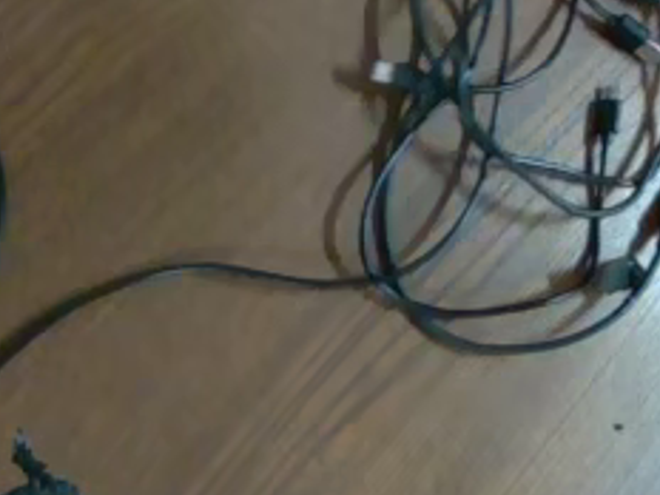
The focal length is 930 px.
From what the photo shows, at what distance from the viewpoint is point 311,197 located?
37.8 cm

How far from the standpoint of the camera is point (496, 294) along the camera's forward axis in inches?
15.60

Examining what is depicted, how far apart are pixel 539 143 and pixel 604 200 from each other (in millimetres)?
42

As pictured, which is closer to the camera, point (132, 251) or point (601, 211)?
point (132, 251)

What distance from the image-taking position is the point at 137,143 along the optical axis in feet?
1.188

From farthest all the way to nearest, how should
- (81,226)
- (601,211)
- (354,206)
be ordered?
1. (601,211)
2. (354,206)
3. (81,226)

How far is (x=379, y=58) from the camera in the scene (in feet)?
1.280

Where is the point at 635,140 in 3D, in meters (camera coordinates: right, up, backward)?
(0.145, 0.050, -0.420)

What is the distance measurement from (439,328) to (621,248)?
98mm

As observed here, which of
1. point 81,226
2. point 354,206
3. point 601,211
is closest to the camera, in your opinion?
point 81,226

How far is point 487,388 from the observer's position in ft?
1.286

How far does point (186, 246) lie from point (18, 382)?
0.075 metres

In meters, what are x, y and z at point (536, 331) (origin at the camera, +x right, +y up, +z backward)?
(0.091, -0.037, -0.400)

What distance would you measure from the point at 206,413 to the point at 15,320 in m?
0.076

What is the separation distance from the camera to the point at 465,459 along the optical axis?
0.387 meters

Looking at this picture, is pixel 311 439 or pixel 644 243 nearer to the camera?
pixel 311 439

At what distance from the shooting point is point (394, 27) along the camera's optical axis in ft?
1.288

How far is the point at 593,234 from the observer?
411 millimetres

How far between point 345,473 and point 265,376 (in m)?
0.051

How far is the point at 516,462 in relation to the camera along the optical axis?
393mm

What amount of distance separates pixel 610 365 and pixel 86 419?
221 mm

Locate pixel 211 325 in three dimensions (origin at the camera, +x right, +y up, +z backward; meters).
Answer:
(-0.043, -0.030, -0.365)

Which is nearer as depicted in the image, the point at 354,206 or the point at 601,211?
the point at 354,206
